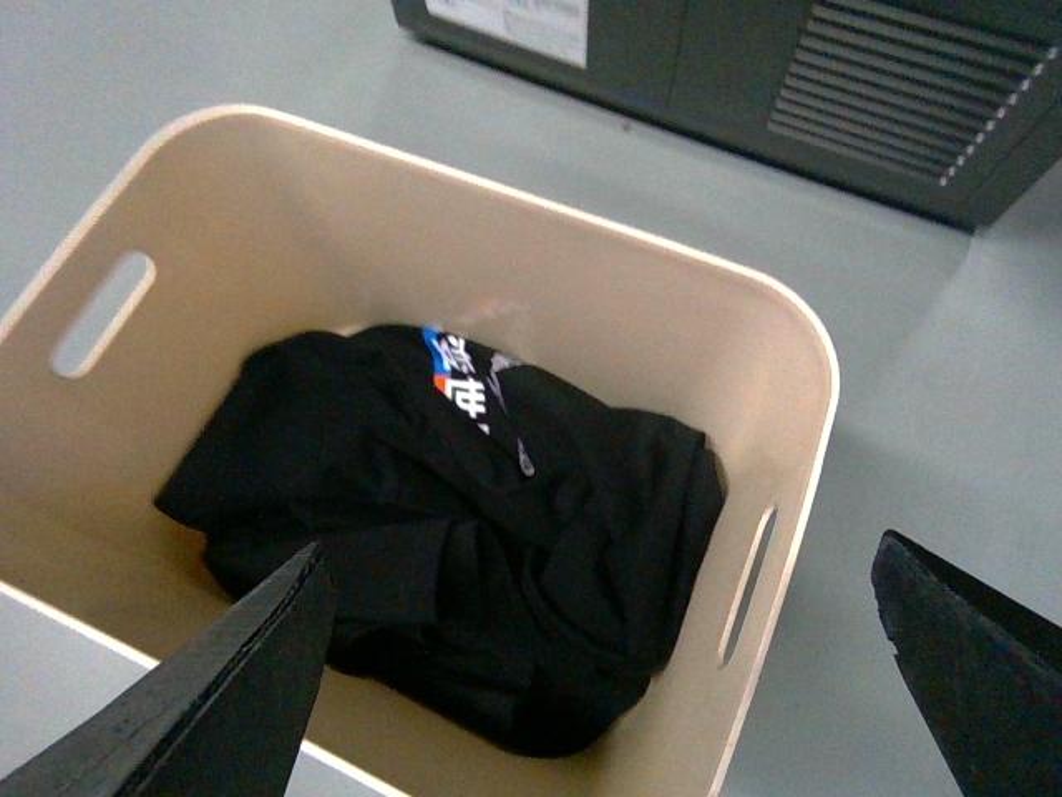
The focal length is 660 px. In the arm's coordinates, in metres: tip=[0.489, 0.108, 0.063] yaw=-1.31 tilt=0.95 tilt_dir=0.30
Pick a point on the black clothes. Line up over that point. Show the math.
Black clothes: pixel (450, 548)
Where the gripper would land: (566, 667)
Error right in the image ≈ -0.068 m
Error up in the image ≈ 0.065 m
Image right, in the arm's axes = (cos(yaw), sin(yaw)) = (cos(-1.31), sin(-1.31)) = (0.258, -0.966)
Image up, in the arm's axes = (-sin(yaw), cos(yaw)) = (0.966, 0.258)
Move = error right × image right + error up × image up = -0.068 × (0.258, -0.966) + 0.065 × (0.966, 0.258) = (0.045, 0.082) m
New position = tip + move = (0.489, 0.108) + (0.045, 0.082) = (0.534, 0.190) m
Length of the move = √(0.045² + 0.082²) = 0.094 m
Lined up to begin with (within 0.02 m)? 0.094 ≥ 0.02, so no
